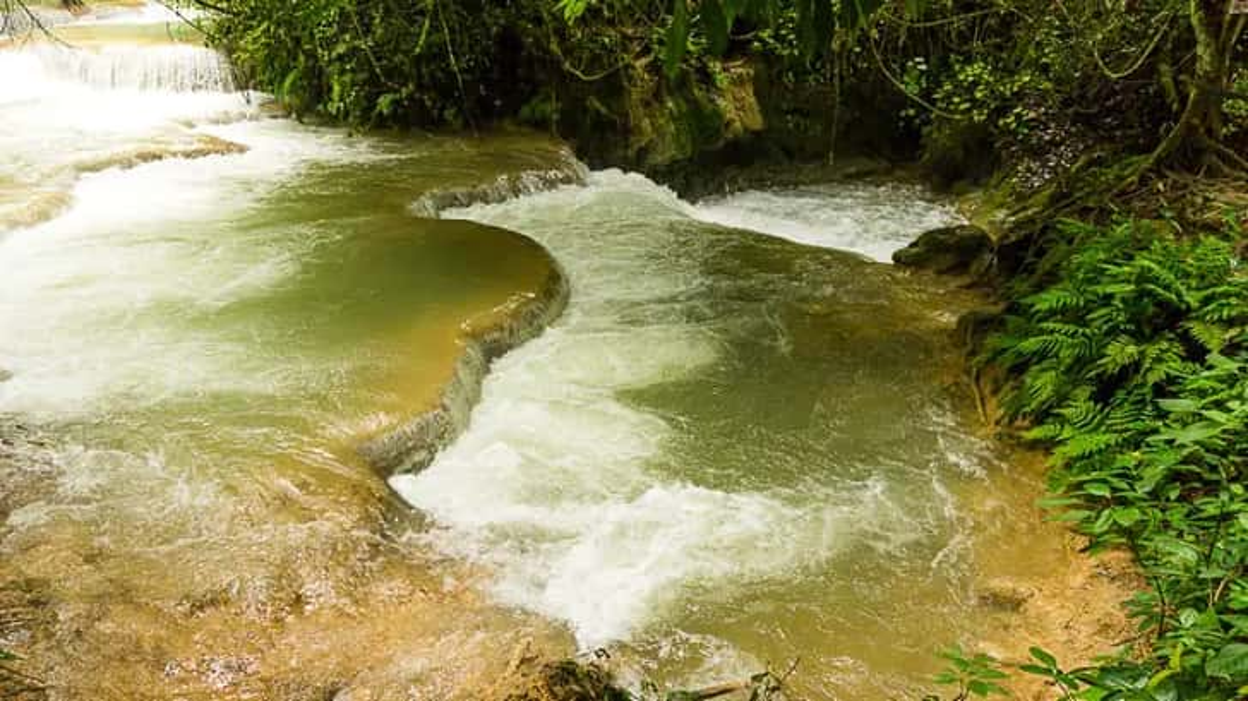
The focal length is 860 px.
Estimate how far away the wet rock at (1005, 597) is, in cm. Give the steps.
Edges: (977, 590), (1030, 599)
Physical size ≈ 21.5 cm
Size in pixels = sqrt((1030 - 977)^2 + (599 - 590)^2) = 54 px
Distance = focal length * physical size / size in pixels = 860 * 21.5 / 54 = 342.4 cm
